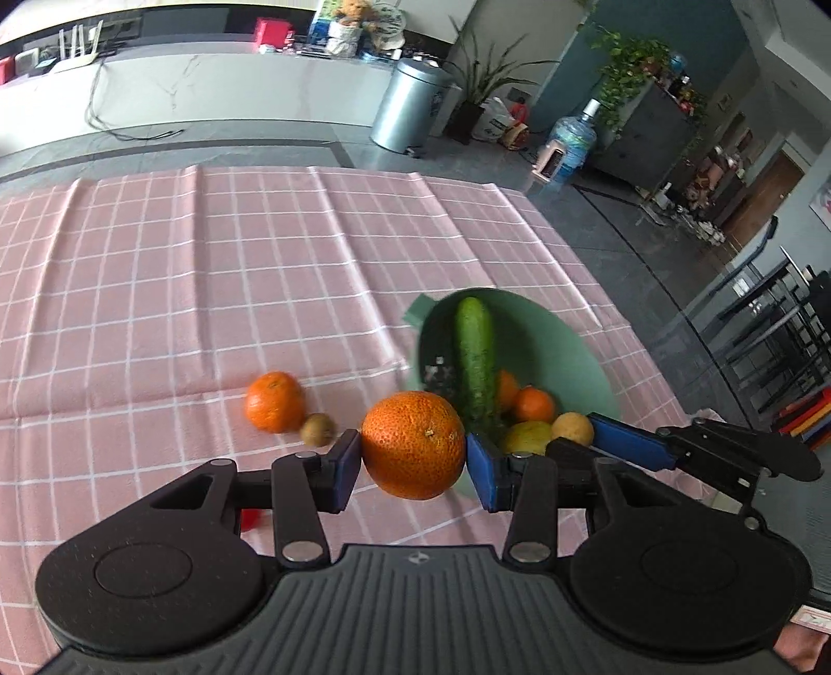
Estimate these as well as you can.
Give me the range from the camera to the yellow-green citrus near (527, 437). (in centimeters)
29.1 cm

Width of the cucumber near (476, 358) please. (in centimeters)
2.9 cm

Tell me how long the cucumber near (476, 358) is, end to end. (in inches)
4.1 in

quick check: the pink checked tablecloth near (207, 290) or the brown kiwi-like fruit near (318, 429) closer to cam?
the brown kiwi-like fruit

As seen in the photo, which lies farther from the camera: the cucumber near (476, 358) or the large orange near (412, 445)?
the cucumber

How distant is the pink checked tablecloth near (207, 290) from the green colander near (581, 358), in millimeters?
359 mm

